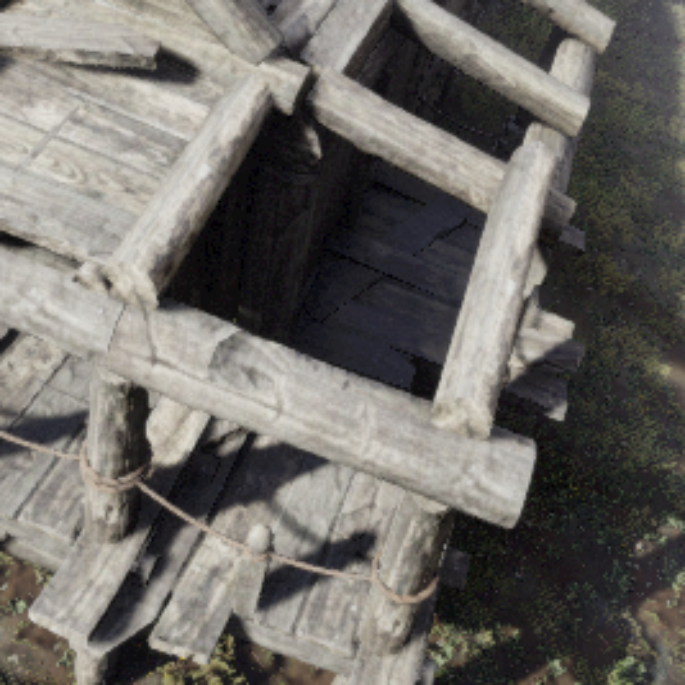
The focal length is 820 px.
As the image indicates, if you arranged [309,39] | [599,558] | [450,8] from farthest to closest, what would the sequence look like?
1. [450,8]
2. [599,558]
3. [309,39]

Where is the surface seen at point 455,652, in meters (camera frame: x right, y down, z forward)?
(1.36, 3.59, 9.97)

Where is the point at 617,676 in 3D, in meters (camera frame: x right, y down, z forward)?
(3.18, 3.78, 9.66)

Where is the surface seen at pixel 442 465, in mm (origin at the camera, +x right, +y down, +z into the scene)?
(672, 784, 5451)

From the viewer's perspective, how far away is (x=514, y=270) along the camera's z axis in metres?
5.76

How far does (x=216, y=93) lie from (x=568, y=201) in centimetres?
302

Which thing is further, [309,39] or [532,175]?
[309,39]

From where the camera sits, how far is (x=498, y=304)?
5586 millimetres

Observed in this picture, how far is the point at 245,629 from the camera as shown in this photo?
7027mm

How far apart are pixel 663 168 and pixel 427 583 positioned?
1405 cm

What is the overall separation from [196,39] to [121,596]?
4.50 metres

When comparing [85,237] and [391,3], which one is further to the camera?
[391,3]

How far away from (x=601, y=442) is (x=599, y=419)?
0.50 meters

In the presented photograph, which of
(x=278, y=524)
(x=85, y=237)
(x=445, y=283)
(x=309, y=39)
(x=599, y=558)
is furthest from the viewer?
(x=599, y=558)

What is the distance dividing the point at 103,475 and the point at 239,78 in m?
3.25

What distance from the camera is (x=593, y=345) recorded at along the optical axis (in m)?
13.7

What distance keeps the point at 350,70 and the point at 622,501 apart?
25.2 ft

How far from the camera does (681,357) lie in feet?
45.9

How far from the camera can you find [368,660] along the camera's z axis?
6.83 m

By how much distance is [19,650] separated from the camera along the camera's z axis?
29.8 ft

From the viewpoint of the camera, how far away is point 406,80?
1071cm

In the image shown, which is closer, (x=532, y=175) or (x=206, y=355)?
(x=206, y=355)

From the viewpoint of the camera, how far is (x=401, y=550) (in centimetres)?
606
